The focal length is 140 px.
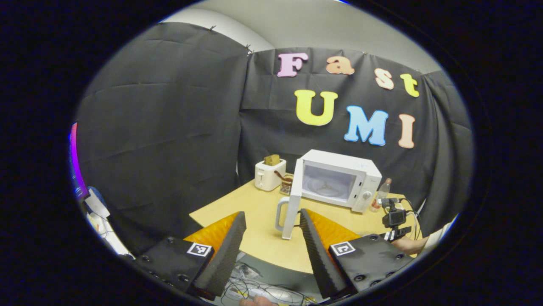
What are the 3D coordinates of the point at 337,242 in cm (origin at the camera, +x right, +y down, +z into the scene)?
(4.9, 7.4, 7.2)

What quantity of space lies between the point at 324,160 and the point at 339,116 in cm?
53.8

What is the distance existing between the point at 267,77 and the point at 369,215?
4.711ft

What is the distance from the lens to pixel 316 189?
2.323 ft

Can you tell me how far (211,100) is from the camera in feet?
2.894

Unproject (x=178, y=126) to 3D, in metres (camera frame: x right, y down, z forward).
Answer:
(-0.596, -0.214, 0.703)

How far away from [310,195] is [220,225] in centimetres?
67.8

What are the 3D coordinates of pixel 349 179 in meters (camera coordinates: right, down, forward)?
(0.430, 0.147, 0.642)

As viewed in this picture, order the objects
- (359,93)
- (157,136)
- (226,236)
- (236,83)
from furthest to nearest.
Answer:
(236,83) → (359,93) → (157,136) → (226,236)

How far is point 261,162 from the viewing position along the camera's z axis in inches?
33.53

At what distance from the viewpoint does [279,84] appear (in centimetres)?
105.5

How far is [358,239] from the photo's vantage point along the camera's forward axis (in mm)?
63

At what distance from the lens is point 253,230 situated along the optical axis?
472 millimetres

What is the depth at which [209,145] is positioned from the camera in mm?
947

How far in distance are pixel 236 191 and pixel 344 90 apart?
3.829ft

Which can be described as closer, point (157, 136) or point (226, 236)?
point (226, 236)

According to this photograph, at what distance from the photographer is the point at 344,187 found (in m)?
0.683

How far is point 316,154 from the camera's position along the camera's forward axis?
790 mm

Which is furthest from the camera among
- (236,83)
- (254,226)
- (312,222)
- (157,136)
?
(236,83)

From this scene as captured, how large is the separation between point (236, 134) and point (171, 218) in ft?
3.183

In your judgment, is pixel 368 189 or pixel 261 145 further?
pixel 261 145

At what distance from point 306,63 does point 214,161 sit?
4.152ft
